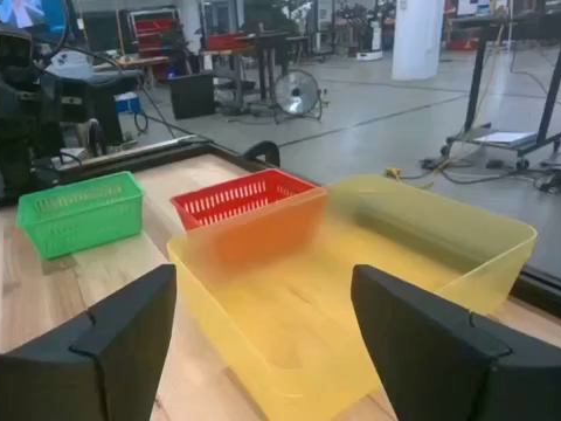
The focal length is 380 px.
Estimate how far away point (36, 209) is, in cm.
52.4
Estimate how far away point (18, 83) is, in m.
0.504
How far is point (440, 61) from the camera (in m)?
5.182
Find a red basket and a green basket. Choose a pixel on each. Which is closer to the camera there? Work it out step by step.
Red basket: at (249, 241), depth ≈ 38.6 cm
Green basket: at (76, 216), depth ≈ 45.9 cm
Depths: 38.6 < 45.9
Closer: red basket
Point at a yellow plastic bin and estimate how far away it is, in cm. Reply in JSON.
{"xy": [272, 311], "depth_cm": 34.2}
